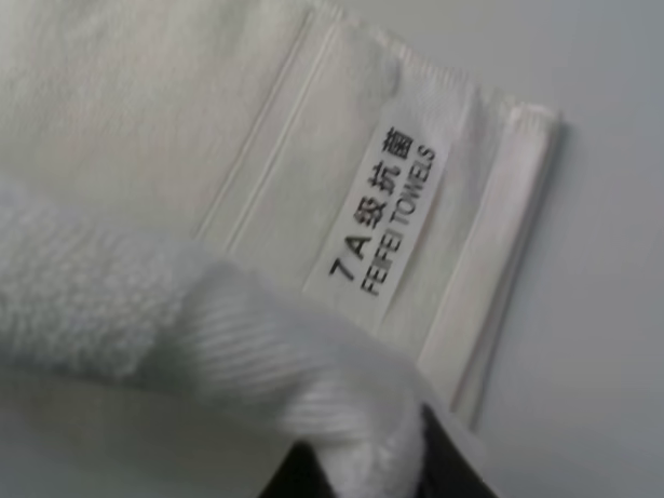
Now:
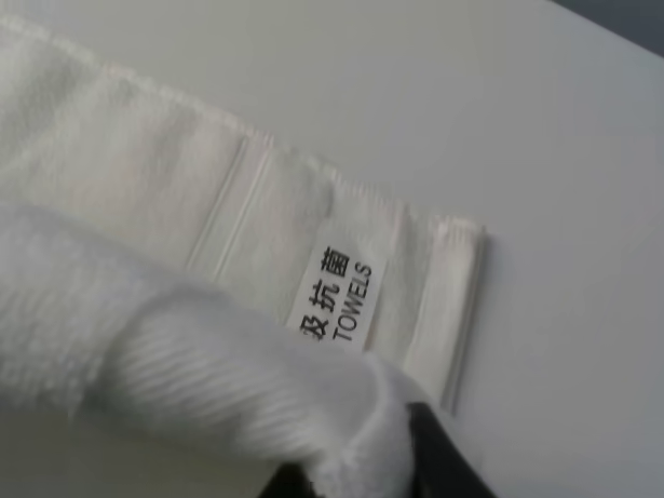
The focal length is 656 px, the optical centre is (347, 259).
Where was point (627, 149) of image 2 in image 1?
out of view
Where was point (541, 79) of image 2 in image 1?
out of view
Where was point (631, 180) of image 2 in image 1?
out of view
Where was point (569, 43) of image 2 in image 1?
out of view
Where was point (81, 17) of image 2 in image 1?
out of view
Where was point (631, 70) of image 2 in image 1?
out of view
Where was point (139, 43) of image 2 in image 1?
out of view
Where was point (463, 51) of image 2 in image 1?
out of view
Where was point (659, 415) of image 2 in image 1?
out of view
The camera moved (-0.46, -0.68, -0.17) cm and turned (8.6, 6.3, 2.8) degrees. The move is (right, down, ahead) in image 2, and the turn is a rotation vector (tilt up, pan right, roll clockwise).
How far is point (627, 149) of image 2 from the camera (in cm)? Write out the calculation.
Same point in image 1: out of view, so can't triangulate
Depth: about 32.5 cm
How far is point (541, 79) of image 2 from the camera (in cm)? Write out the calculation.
Same point in image 1: out of view, so can't triangulate
Depth: about 32.5 cm
